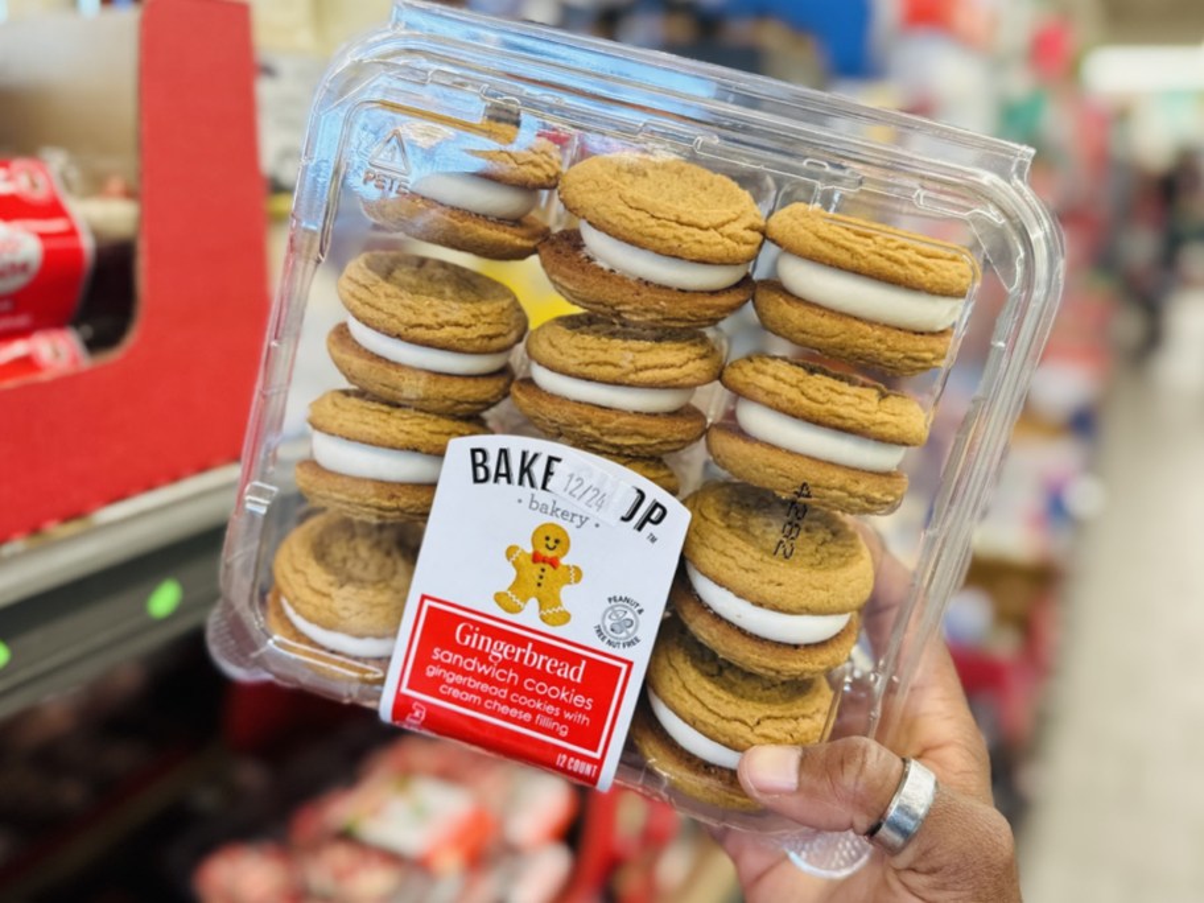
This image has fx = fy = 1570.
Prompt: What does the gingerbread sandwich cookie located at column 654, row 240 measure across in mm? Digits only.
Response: 50

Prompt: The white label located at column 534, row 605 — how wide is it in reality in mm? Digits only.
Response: 60

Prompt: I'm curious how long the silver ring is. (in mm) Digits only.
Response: 22

